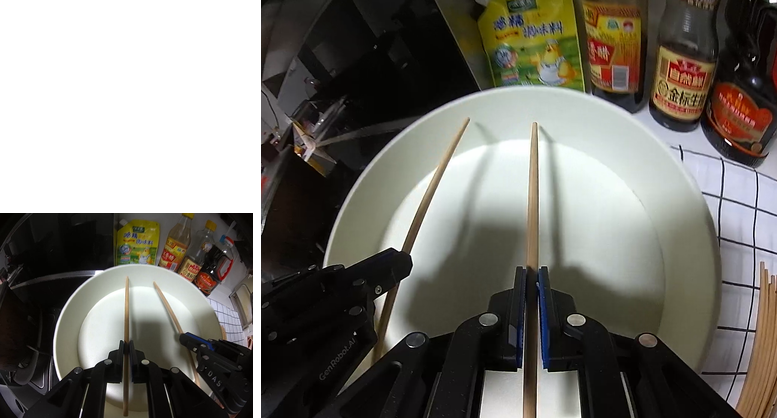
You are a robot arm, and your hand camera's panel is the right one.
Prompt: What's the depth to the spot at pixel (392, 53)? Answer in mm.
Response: 496 mm

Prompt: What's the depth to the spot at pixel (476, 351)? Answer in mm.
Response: 59 mm

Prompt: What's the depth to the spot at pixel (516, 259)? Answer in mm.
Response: 165 mm

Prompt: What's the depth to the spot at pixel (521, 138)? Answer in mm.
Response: 214 mm

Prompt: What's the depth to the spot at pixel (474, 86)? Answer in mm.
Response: 265 mm

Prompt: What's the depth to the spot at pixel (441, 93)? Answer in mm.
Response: 288 mm

